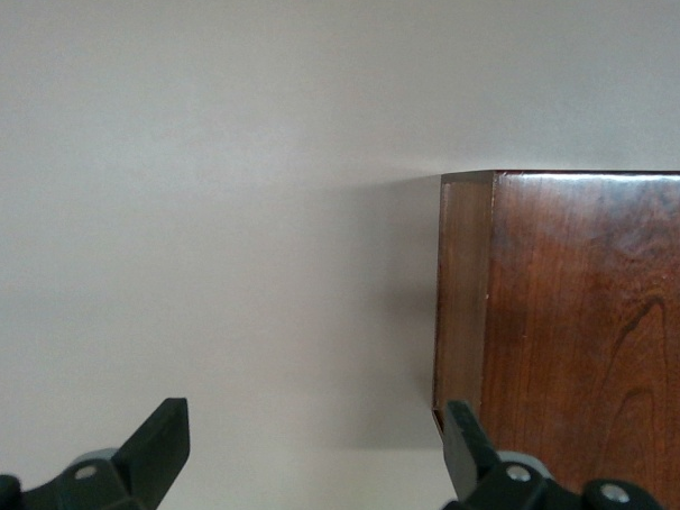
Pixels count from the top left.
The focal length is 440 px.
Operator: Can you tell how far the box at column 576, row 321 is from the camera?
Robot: 0.402 m
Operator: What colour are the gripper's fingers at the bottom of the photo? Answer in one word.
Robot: Black
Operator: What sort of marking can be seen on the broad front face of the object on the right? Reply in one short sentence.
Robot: It has a wood grain with dark streaks and pointed, arching lines.
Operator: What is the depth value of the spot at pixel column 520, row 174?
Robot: 0.386 m
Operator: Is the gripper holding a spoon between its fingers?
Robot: No, there's no spoon.
